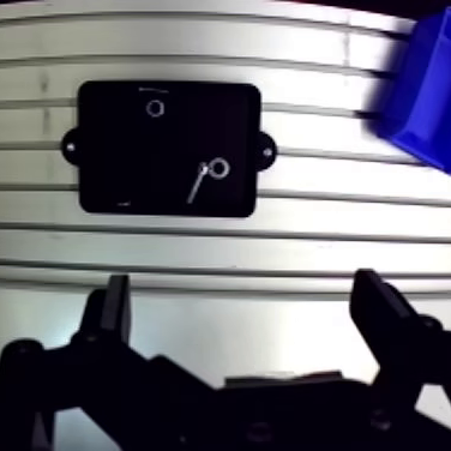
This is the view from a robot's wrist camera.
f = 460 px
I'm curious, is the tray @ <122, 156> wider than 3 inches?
Yes.
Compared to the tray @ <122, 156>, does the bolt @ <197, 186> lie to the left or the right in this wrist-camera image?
Right.
